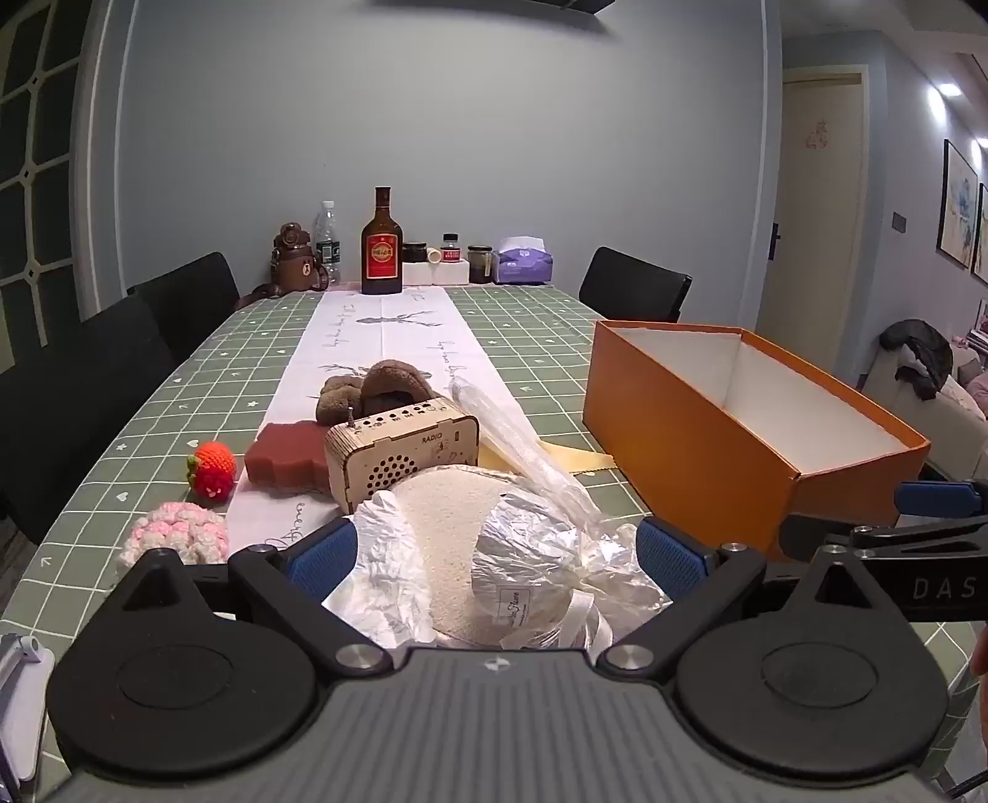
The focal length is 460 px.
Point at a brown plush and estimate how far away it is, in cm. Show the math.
Location: (341, 391)
Endpoints: (317, 403), (360, 397)
Apparent size = sqrt((360 - 317)^2 + (403 - 397)^2) = 43 px
True size: about 4.1 cm
Distance = focal length * true size / apparent size = 460 * 4.1 / 43 = 43.9 cm
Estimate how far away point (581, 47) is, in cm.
99.8
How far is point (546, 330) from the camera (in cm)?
83.4
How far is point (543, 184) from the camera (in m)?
1.170
